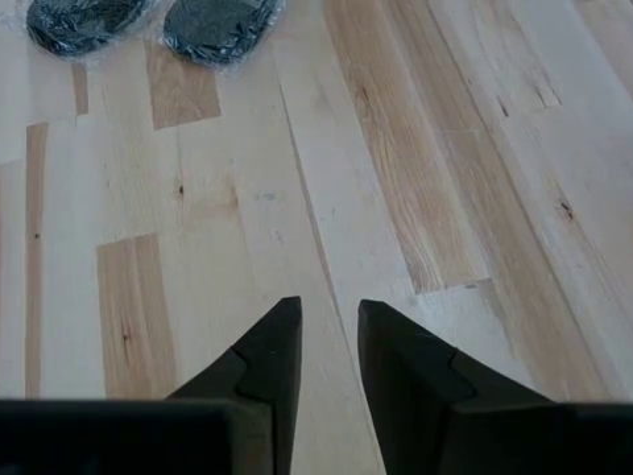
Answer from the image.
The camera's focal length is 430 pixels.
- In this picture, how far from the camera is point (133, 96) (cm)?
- 29.2 centimeters or so.
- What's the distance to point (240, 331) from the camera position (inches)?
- It's roughly 9.3 inches from the lens.
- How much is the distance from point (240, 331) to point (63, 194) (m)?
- Around 0.147 meters, point to point.
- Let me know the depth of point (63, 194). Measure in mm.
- Approximately 265 millimeters.
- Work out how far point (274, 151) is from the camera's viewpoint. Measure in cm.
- 27.7 centimeters or so.
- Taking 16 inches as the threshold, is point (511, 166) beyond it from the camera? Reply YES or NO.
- NO.
